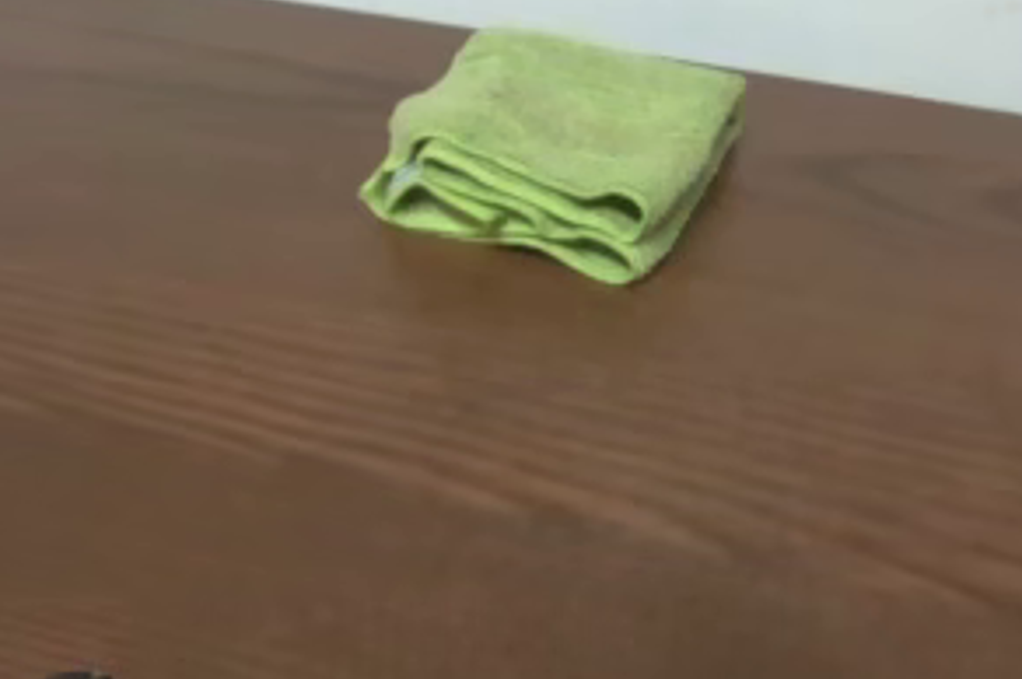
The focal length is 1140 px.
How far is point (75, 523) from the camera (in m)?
0.32
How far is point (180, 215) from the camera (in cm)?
45.6
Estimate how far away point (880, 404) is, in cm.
39.0
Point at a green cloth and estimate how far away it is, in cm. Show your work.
Location: (568, 138)
Endpoints: (399, 106), (703, 187)
Size in pixels = sqrt((703 - 399)^2 + (187 - 106)^2) = 315 px
True size ≈ 12.9 cm
Distance from the camera = focal length * true size / size in pixels = 1140 * 12.9 / 315 = 46.7 cm
